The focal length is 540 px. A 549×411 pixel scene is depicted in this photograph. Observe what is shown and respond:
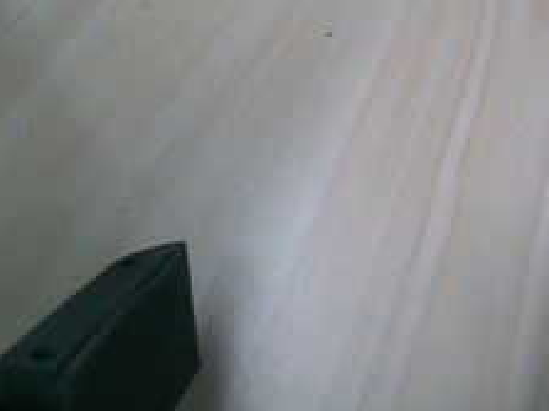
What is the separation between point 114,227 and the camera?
0.400 feet

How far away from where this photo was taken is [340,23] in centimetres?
14.7

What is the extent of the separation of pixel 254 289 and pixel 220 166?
0.105ft

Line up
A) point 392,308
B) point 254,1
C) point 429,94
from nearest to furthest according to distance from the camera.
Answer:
1. point 392,308
2. point 429,94
3. point 254,1

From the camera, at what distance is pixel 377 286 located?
10.6 cm

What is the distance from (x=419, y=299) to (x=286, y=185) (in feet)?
0.129

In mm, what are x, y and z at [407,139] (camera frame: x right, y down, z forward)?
(32, -16, 125)

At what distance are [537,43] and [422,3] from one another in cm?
3.4

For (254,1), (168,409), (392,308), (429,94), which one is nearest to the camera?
(168,409)

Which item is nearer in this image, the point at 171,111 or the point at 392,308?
the point at 392,308

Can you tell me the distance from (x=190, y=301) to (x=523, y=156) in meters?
0.081

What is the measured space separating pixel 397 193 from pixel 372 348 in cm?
3.6

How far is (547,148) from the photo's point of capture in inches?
4.65

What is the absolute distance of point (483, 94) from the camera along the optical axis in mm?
128

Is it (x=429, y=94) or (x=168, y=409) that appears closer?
(x=168, y=409)

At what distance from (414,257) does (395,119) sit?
0.037 metres

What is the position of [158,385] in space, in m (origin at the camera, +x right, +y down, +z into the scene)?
(-0.016, 0.025, 0.077)

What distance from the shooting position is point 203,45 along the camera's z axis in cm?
14.9

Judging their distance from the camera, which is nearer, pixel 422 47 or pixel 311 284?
pixel 311 284

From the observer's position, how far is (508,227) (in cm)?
10.9

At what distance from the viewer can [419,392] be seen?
0.094 m

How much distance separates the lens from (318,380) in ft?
0.323

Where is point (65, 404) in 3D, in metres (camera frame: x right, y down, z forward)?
(-0.021, 0.021, 0.058)
